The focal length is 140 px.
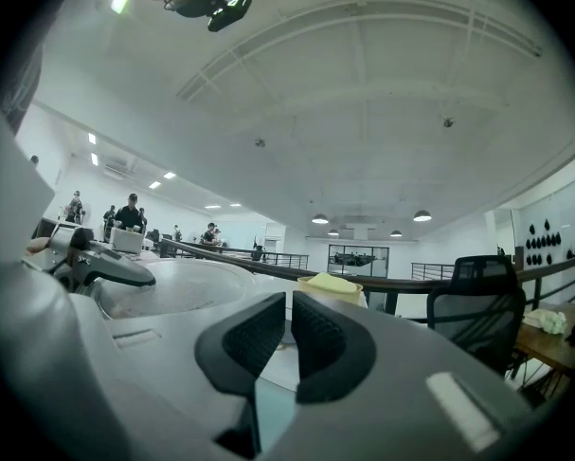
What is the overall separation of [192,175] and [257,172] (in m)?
1.713

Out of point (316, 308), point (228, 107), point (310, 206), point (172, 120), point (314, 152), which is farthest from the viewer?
point (310, 206)

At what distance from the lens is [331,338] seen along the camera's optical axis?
2.53 inches

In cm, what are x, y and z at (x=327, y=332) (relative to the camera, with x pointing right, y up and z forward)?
(2.1, -5.5, 6.8)

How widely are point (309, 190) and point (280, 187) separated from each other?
3.236ft

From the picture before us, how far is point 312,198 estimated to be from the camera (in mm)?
5159

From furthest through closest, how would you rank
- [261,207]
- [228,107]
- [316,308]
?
1. [261,207]
2. [228,107]
3. [316,308]

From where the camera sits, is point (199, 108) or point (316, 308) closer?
point (316, 308)

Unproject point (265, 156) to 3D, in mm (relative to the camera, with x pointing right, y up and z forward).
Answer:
(-584, 1981, 3513)

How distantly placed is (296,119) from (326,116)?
1.941ft

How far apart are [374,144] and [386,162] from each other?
689mm

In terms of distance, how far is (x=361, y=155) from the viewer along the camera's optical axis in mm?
3004

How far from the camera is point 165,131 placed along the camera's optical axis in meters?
1.728

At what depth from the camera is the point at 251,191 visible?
3.729 m

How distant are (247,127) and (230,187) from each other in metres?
1.442

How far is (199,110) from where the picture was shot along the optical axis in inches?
80.10

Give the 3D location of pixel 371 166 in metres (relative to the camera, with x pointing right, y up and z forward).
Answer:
(2.236, 1.664, 3.250)

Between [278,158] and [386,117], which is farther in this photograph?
[278,158]

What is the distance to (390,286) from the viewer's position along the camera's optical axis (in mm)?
658

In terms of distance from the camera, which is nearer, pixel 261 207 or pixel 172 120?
pixel 172 120

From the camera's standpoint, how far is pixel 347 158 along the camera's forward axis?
3.224 meters

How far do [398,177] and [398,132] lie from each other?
60.52 inches

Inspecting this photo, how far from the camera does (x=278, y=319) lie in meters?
0.097
